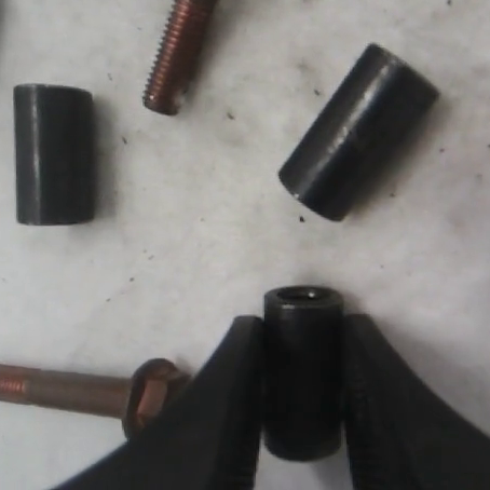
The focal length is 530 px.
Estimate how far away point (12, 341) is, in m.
0.15
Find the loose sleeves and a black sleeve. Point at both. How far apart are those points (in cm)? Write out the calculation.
Loose sleeves: at (359, 131), depth: about 10.3 cm
Black sleeve: at (303, 386), depth: about 10.7 cm
Gap across the image: about 5.2 cm
Depth gap = 10.7 - 10.3 = 0.4 cm
Distance = sqrt(gap across the image^2 + depth gap^2) = sqrt(5.2^2 + 0.4^2) = 5.2 cm
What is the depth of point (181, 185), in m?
0.13
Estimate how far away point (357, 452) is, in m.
0.10
